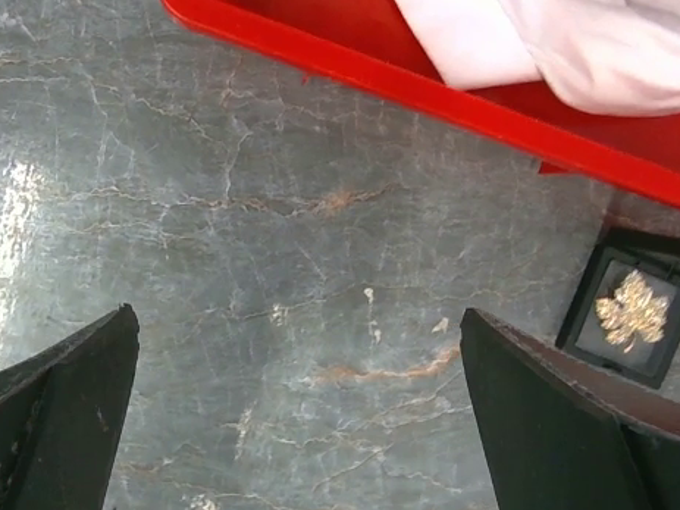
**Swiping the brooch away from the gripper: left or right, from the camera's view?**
Right.

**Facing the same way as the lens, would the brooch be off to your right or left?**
Right.

